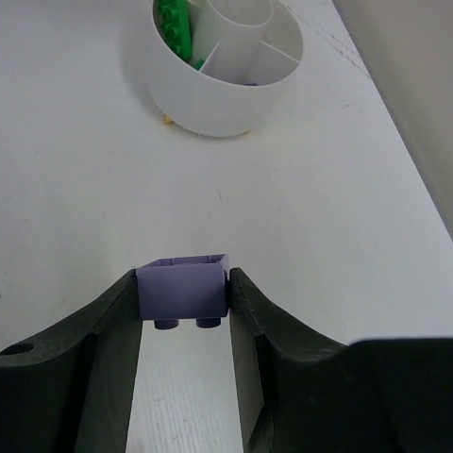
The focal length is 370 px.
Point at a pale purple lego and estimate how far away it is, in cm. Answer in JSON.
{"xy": [182, 289], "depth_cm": 13.0}
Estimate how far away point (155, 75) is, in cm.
34.8
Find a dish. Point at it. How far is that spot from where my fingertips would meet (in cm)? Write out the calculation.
Where the fingertips would meet: at (186, 277), depth ≈ 14.9 cm
Dish: at (221, 99), depth ≈ 32.7 cm
Forward = object depth - fingertip depth = 32.7 - 14.9 = 17.8 cm
Right of the fingertips ≈ 2.4 cm
Down from the fingertips ≈ -13.3 cm
Straight-line distance = sqrt(forward^2 + right^2 + down^2) = sqrt(17.8^2 + 2.4^2 + (-13.3)^2) = 22.3 cm
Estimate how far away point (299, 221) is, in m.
0.39
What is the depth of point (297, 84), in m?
0.47
